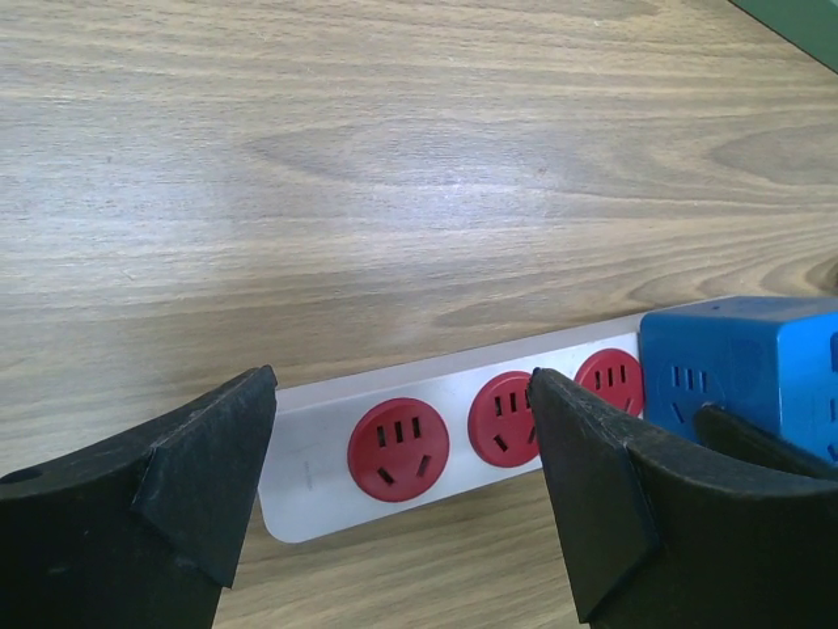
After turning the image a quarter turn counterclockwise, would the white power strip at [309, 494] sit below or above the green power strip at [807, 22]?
below
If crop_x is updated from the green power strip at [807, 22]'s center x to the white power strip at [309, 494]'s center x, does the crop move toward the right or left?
left
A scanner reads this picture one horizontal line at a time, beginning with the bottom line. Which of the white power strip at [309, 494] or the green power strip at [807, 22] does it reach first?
the white power strip
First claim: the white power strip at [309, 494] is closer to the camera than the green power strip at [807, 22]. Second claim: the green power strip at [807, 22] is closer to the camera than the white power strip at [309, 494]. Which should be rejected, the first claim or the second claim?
the second claim
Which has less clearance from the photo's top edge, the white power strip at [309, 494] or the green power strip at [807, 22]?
the green power strip
